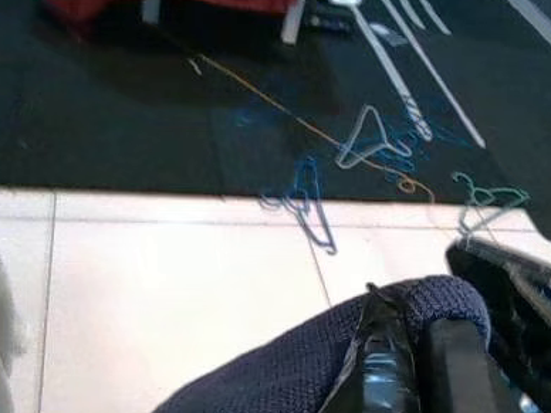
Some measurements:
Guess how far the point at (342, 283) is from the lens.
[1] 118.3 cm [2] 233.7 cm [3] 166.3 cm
[1]
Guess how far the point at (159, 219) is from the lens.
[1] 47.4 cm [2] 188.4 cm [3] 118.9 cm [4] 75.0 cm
[3]
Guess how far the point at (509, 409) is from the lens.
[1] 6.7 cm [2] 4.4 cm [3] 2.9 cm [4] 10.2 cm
[1]
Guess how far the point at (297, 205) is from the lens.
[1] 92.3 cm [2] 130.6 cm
[2]
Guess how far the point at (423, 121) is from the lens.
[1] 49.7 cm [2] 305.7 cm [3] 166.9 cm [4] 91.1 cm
[3]
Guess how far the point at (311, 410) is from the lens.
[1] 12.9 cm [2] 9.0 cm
[2]
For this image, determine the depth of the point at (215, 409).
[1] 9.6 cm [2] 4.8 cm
[1]
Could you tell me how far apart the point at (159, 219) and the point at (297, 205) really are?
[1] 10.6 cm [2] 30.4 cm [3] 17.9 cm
[2]
